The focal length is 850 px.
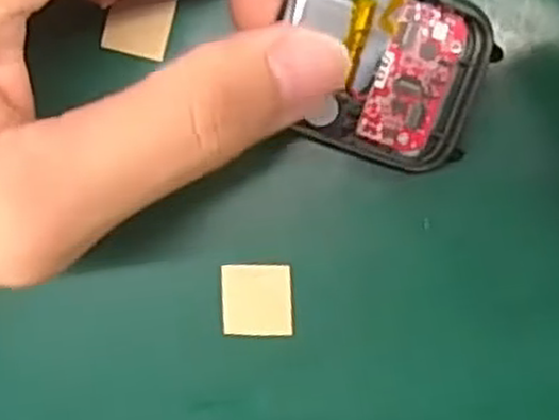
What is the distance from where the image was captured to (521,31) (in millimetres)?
182

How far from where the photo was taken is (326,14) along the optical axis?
0.552 ft

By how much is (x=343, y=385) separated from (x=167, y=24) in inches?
3.48

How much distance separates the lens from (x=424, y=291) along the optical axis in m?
0.191

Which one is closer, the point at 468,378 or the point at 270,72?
the point at 270,72

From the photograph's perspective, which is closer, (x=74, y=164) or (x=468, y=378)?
(x=74, y=164)

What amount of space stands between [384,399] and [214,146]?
0.249 feet

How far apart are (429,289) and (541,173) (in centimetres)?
3.4

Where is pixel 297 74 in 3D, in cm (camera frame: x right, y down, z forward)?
(0.3, -2.5, 15.8)

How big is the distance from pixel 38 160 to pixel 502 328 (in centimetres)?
10.6

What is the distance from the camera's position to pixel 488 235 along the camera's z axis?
0.189m

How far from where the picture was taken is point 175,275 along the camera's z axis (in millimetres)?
193

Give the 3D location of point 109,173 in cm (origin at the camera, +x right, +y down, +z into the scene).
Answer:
(-2.9, -0.6, 14.1)

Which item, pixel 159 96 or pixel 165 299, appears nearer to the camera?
pixel 159 96

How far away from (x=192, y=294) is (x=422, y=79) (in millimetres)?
69

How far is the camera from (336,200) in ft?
0.622

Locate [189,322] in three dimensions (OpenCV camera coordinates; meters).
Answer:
(-0.021, 0.025, 0.194)

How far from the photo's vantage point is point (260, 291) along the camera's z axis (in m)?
0.191

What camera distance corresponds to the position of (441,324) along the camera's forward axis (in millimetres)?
191

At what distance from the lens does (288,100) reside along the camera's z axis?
158 millimetres

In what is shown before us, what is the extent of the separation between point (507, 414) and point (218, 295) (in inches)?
2.59
